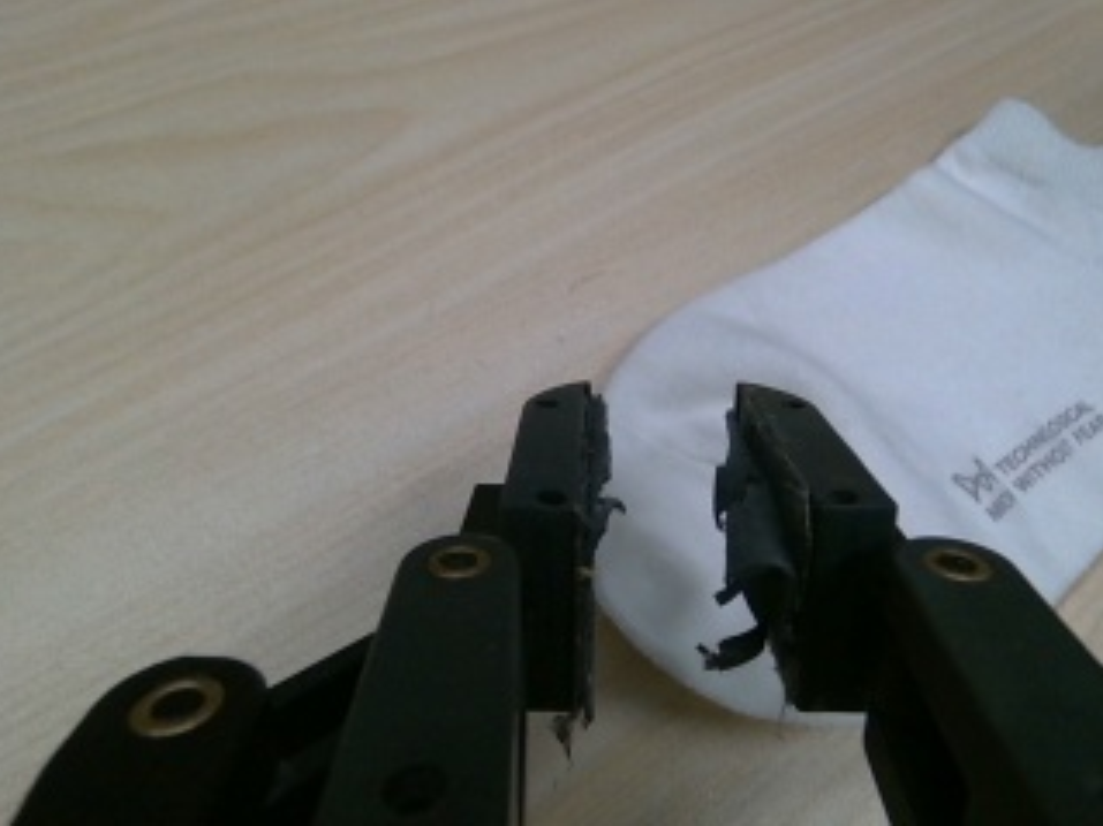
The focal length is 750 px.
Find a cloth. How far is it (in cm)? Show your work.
Pixel: (1032, 326)
Endpoints: (830, 235), (1059, 593)
Span in the image = √((1059 - 830)² + (593 - 235)²) = 425 px
Physical span ≈ 8.4 cm
Depth = focal length × physical span / span in the image = 750 × 8.4 / 425 = 14.8 cm
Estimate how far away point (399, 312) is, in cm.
14.2
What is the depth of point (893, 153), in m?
0.18
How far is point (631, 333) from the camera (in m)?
0.15
